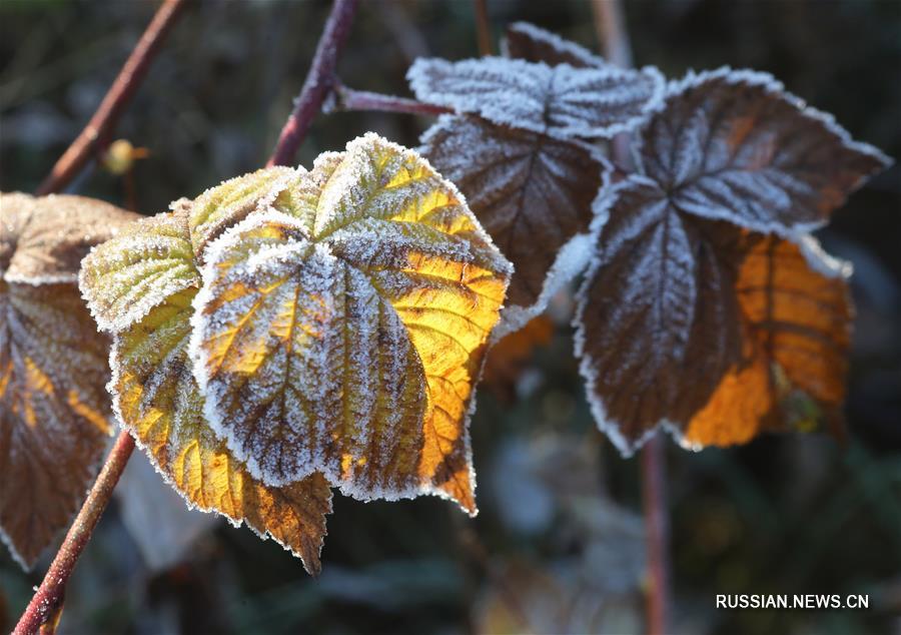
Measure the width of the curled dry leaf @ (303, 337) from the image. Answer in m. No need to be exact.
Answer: Approximately 0.08m.
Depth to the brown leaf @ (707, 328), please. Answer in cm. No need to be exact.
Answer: Around 31cm.
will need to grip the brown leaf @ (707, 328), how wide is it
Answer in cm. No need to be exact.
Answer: Probably around 6cm.
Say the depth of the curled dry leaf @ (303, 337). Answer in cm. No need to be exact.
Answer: It's 24cm away.
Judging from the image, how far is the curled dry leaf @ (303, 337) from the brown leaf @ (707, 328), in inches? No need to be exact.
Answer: Around 4in.
